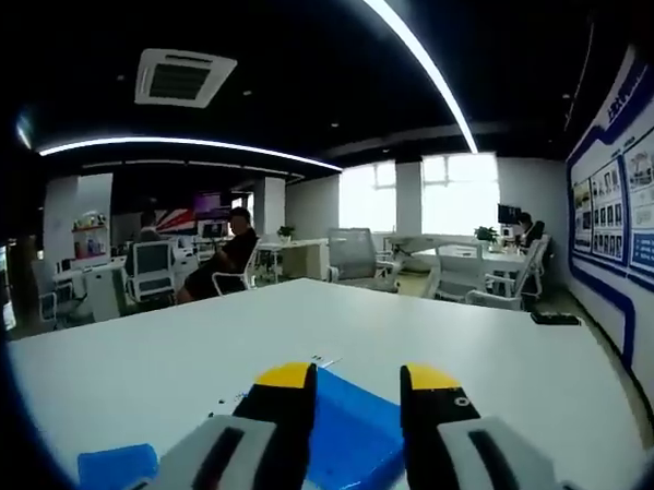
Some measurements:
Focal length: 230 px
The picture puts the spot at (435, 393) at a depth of 6.7 centimetres.
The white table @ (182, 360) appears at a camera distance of 35.7 centimetres.
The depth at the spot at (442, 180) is 404.6 centimetres.
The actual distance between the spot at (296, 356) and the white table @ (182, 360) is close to 24.6 centimetres.
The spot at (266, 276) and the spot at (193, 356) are 440.1 centimetres apart.
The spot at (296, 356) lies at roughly 41.3 centimetres from the camera.
